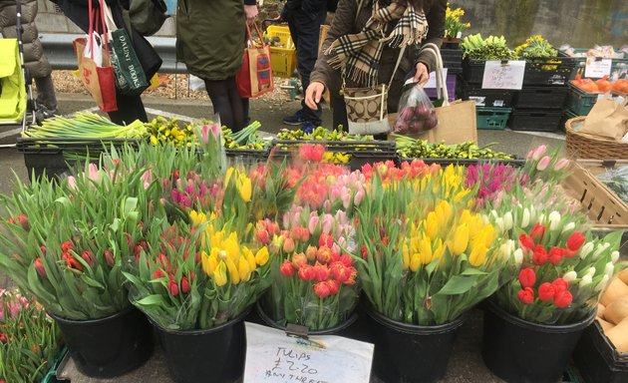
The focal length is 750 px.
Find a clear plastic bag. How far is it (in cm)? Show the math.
Pixel: (415, 112)
Edges: (412, 133), (418, 84)
Apparent size = sqrt((418 - 412)^2 + (133 - 84)^2) = 49 px
True size ≈ 22.3 cm
Depth = focal length * true size / apparent size = 750 * 22.3 / 49 = 341.3 cm
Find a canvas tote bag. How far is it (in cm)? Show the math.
Pixel: (450, 112)
Edges: (431, 43), (459, 143)
Apparent size = sqrt((459 - 431)^2 + (143 - 43)^2) = 104 px
True size ≈ 47.2 cm
Depth = focal length * true size / apparent size = 750 * 47.2 / 104 = 340.4 cm
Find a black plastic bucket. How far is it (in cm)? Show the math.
Pixel: (108, 342)
Edges: (66, 344), (153, 341)
Apparent size = sqrt((153 - 66)^2 + (344 - 341)^2) = 87 px
True size ≈ 25.0 cm
Depth = focal length * true size / apparent size = 750 * 25.0 / 87 = 215.5 cm
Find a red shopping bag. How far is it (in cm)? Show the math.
Pixel: (255, 68)
Edges: (254, 97), (256, 25)
Apparent size = sqrt((256 - 254)^2 + (97 - 25)^2) = 72 px
True size ≈ 40.4 cm
Depth = focal length * true size / apparent size = 750 * 40.4 / 72 = 420.8 cm
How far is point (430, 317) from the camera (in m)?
2.10
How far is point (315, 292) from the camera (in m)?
2.03
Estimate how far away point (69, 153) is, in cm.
301.1
